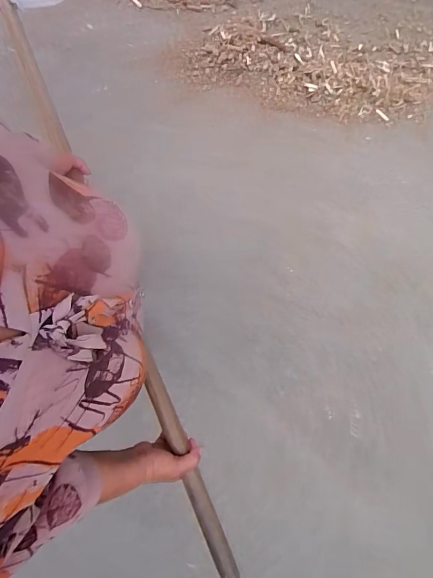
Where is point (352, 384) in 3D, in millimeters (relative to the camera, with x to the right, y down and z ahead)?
(534, 365, 1528)

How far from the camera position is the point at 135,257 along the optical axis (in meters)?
0.424

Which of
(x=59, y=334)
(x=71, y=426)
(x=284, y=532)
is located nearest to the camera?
(x=59, y=334)

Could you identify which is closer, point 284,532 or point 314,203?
point 284,532

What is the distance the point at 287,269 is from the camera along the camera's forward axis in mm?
1612

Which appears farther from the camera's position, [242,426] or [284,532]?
[242,426]

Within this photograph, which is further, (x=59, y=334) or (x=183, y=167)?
(x=183, y=167)

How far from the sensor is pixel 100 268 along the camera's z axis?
0.338m

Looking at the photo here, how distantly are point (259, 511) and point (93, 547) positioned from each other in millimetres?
609

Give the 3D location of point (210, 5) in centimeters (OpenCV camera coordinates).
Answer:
(-3.4, -145.4, 176.7)

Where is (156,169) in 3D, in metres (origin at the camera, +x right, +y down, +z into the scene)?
(-0.282, -0.566, 1.682)

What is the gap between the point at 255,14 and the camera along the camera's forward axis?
1779 millimetres

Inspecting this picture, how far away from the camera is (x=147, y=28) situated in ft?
5.540

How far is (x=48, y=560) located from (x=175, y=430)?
1.148 metres

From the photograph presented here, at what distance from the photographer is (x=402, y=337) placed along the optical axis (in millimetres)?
1596

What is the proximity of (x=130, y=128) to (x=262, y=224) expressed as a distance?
0.758 meters

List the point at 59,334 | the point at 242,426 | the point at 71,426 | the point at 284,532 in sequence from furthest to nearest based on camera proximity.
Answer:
the point at 242,426 > the point at 284,532 > the point at 71,426 > the point at 59,334

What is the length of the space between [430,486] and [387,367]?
0.439 meters

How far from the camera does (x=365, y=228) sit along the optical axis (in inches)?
66.63

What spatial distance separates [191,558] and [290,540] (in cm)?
34.7

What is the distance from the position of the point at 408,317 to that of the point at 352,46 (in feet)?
4.529

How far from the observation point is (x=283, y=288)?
1580 millimetres

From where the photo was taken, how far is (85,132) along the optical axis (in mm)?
1607
